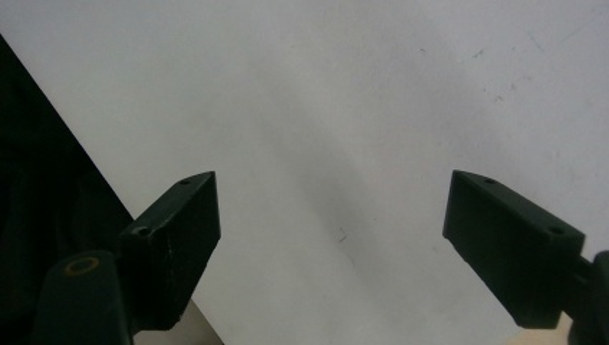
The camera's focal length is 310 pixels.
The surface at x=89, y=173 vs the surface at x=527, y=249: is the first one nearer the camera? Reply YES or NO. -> NO
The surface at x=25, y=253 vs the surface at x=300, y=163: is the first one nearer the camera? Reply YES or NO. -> NO
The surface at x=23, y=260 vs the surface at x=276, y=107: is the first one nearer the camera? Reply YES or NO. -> NO
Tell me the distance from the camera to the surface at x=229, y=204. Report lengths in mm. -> Around 187 mm.
